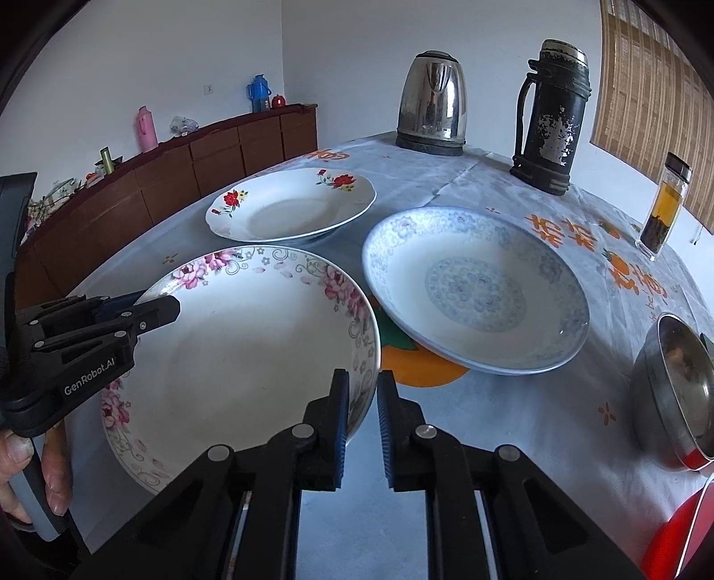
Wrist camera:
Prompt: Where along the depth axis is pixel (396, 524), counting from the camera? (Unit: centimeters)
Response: about 9.5cm

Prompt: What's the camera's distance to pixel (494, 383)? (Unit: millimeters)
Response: about 147mm

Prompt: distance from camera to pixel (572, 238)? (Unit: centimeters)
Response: about 28.3cm

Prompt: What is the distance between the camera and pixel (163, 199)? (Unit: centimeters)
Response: about 134.5cm

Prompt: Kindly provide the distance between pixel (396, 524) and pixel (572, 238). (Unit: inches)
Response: about 15.2in

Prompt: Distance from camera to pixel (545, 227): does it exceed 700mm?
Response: no

